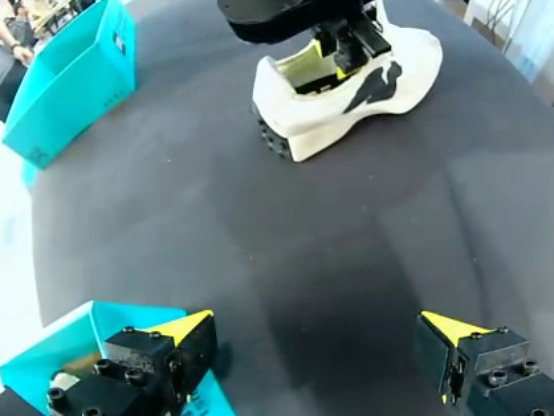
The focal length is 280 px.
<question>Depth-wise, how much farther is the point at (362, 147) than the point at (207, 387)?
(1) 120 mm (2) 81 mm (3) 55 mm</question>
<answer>2</answer>
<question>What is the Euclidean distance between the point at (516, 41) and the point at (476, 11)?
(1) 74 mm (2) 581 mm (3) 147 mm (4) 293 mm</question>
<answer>2</answer>
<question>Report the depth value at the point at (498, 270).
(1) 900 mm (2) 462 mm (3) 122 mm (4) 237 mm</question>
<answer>4</answer>
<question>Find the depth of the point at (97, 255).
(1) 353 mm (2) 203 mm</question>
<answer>1</answer>
